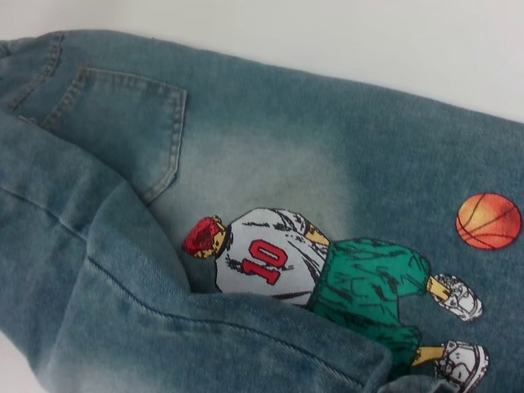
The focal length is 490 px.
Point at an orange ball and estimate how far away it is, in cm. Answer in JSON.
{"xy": [488, 217], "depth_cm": 22.7}
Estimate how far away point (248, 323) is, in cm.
23.7
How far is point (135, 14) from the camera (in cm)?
42.0
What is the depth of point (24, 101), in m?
0.421
